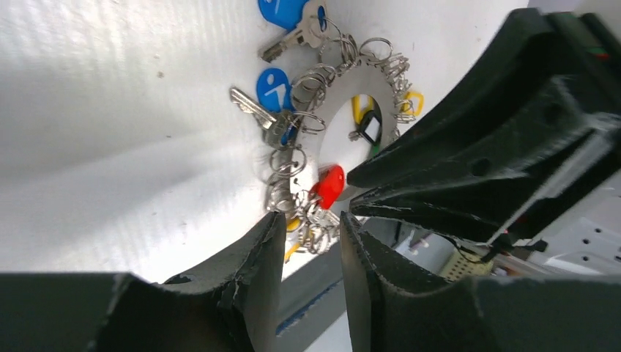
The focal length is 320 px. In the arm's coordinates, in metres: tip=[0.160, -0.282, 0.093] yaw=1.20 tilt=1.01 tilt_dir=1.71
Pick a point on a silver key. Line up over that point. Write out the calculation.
Silver key: pixel (242, 100)
Where the gripper would land: (226, 184)
Gap right in the picture ≈ 0.013 m
Gap up in the picture ≈ 0.046 m
Picture right, in the arm's axes = (cos(yaw), sin(yaw)) = (cos(1.20), sin(1.20)) = (0.362, 0.932)
Picture up, in the arm's axes = (-sin(yaw), cos(yaw)) = (-0.932, 0.362)
Move = gap right · picture right + gap up · picture up = 0.013 · (0.362, 0.932) + 0.046 · (-0.932, 0.362) = (-0.038, 0.029) m
New position = tip + move = (0.160, -0.282) + (-0.038, 0.029) = (0.122, -0.253) m
Distance to move = √((-0.038)² + 0.029²) = 0.048 m
Already lined up (within 0.02 m)? 0.048 ≥ 0.02, so no
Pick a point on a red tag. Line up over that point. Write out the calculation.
Red tag: pixel (329, 188)
Where the gripper would land: (226, 184)
Gap right in the picture ≈ 0.079 m
Gap up in the picture ≈ -0.029 m
Picture right, in the arm's axes = (cos(yaw), sin(yaw)) = (cos(1.20), sin(1.20)) = (0.362, 0.932)
Picture up, in the arm's axes = (-sin(yaw), cos(yaw)) = (-0.932, 0.362)
Move = gap right · picture right + gap up · picture up = 0.079 · (0.362, 0.932) + (-0.029) · (-0.932, 0.362) = (0.056, 0.063) m
New position = tip + move = (0.160, -0.282) + (0.056, 0.063) = (0.216, -0.219) m
Distance to move = √(0.056² + 0.063²) = 0.084 m
Already lined up (within 0.02 m)? 0.084 ≥ 0.02, so no
